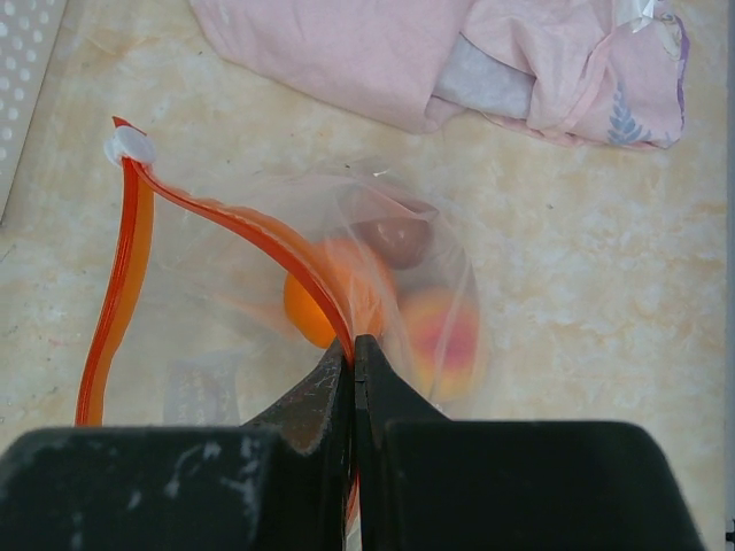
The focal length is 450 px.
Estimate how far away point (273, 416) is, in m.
0.082
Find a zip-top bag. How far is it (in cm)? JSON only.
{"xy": [231, 311], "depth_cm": 34.8}
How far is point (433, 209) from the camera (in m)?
0.368
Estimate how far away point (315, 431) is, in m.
0.072
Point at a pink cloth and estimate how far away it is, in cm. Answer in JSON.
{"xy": [346, 59], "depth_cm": 31.7}
